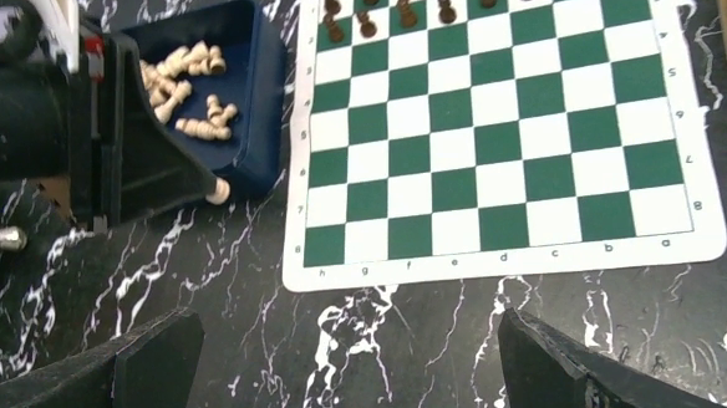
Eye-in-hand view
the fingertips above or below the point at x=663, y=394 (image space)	above
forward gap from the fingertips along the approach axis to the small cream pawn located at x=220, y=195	0.19 meters
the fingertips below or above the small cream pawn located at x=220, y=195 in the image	below
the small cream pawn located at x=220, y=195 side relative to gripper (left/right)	left
